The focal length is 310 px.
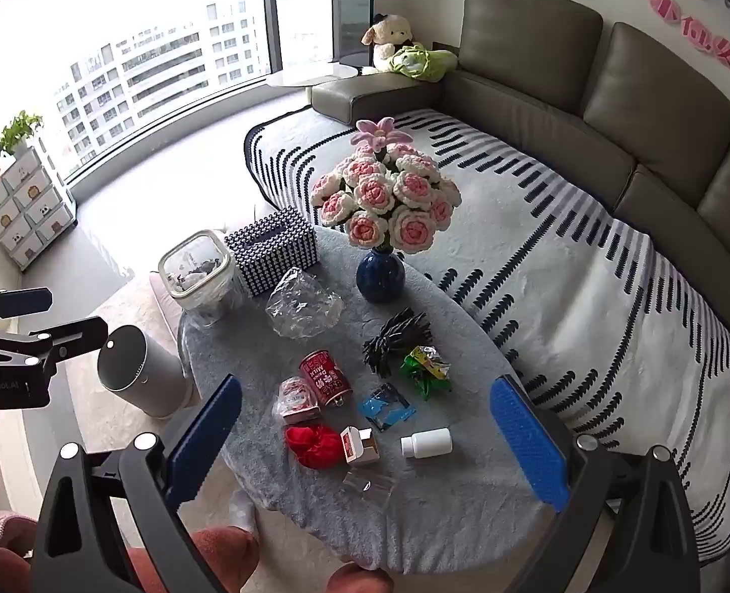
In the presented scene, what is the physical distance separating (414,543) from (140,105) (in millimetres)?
3223

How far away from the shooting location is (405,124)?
1.092 m

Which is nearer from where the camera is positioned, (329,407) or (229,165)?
(329,407)

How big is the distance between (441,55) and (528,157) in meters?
0.631

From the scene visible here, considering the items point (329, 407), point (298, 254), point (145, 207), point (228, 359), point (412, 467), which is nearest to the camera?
point (412, 467)

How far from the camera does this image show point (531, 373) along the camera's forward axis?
2.061ft

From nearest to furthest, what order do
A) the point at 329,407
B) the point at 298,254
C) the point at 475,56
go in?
the point at 329,407 < the point at 298,254 < the point at 475,56

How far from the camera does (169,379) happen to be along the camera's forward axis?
804 millimetres

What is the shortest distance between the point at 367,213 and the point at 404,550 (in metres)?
0.546

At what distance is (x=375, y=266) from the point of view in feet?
1.984

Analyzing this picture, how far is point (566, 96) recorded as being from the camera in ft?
2.826

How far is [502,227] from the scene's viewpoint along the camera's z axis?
764mm

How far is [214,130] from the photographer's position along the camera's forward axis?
2.109m

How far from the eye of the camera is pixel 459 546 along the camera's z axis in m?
0.385

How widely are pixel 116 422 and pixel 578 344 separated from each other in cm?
151.8

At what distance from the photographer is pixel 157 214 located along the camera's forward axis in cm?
149.4

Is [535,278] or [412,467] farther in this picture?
[535,278]

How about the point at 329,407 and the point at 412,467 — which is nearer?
the point at 412,467

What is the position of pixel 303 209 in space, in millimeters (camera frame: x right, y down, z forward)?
(-226, -322, 1094)

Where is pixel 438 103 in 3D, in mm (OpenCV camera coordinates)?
(350, -915, 1229)

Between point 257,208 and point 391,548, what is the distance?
133.6 centimetres

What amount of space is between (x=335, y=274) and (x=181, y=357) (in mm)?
475

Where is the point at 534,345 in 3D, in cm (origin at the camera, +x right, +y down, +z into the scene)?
(38.3, 11.2, 62.0)
